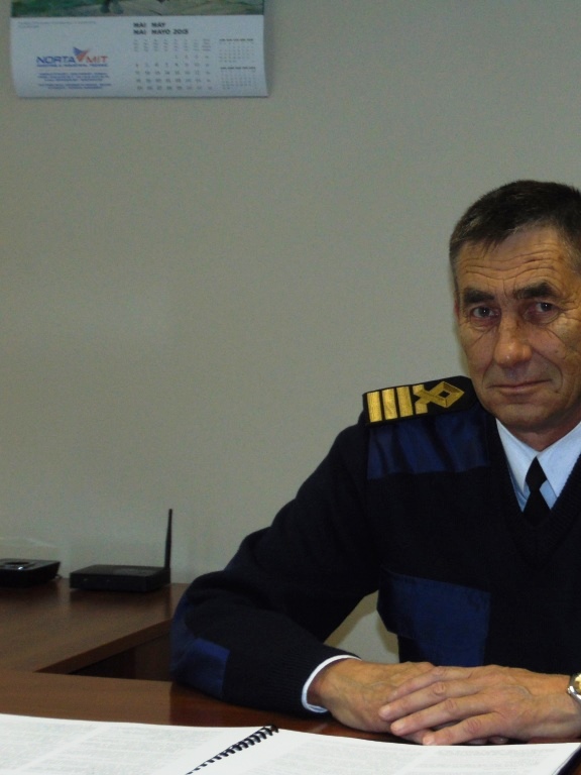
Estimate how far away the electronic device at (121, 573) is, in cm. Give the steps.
Opposite edges: (70, 587), (172, 521)
Real size: about 17.3 cm
Size in the image = sqrt((172 - 70)^2 + (587 - 521)^2) = 121 px
Focal length: about 2120 px
Depth = focal length * real size / size in the image = 2120 * 17.3 / 121 = 303.1 cm
